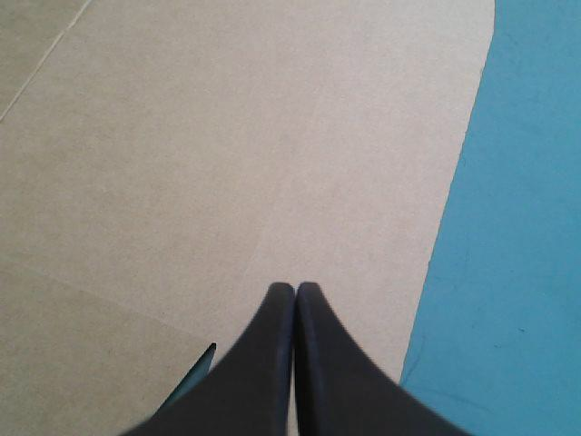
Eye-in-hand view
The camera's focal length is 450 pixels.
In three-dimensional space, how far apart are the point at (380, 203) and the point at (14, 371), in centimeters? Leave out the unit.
22.5
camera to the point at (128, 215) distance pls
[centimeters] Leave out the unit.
27.3
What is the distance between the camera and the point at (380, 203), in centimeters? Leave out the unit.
28.2
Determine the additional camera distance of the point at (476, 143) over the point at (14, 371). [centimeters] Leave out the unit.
5.9
